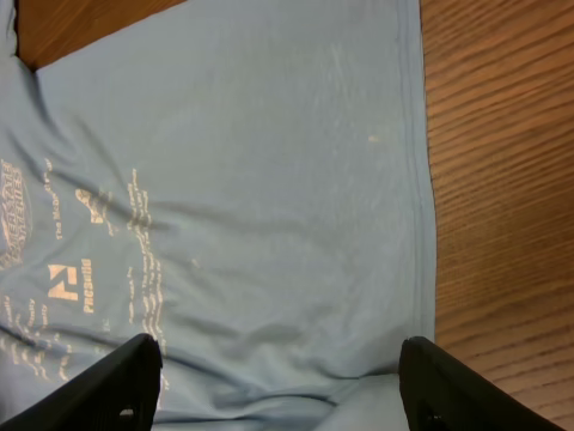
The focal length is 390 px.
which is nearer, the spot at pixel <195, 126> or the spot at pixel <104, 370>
The spot at pixel <104, 370>.

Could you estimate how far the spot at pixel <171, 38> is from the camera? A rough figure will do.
About 344 mm.

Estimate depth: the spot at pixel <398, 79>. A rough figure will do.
About 275 mm.

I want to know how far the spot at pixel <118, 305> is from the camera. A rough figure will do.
About 383 mm.

